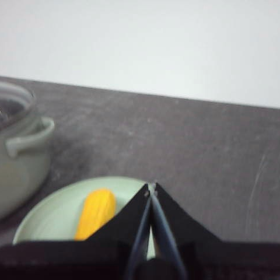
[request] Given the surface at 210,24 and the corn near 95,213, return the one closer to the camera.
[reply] the corn near 95,213
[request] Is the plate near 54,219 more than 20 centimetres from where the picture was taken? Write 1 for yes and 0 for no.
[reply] 1
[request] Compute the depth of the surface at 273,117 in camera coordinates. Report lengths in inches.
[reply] Roughly 26.4 inches from the viewpoint.
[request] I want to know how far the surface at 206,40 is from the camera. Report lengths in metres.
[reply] Close to 0.719 metres.
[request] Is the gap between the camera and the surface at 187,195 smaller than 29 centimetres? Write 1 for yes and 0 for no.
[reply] 0
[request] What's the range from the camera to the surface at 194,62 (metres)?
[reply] Roughly 0.756 metres from the viewpoint.
